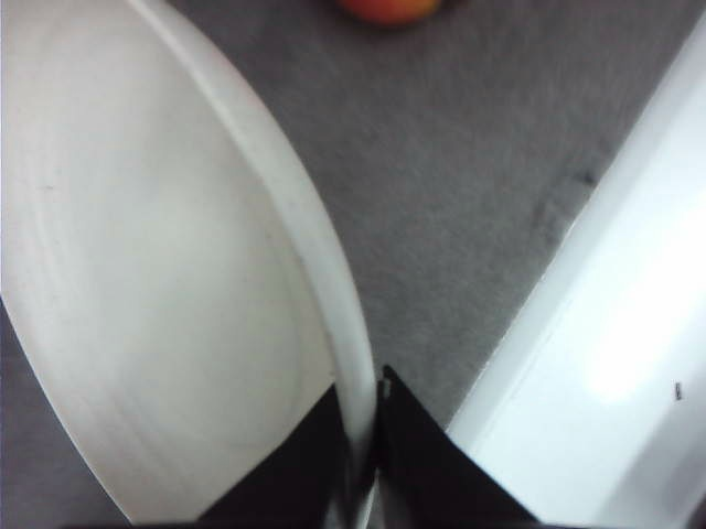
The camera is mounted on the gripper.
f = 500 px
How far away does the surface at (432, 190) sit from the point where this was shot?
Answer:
It's roughly 0.273m from the lens.
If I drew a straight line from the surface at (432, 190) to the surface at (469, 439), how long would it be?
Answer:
They're about 0.137m apart.
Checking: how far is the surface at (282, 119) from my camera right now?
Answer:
0.290m from the camera.
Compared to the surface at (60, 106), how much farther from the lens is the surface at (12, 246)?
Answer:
I'd say 0.048m.
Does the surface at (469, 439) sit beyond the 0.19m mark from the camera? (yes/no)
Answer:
yes
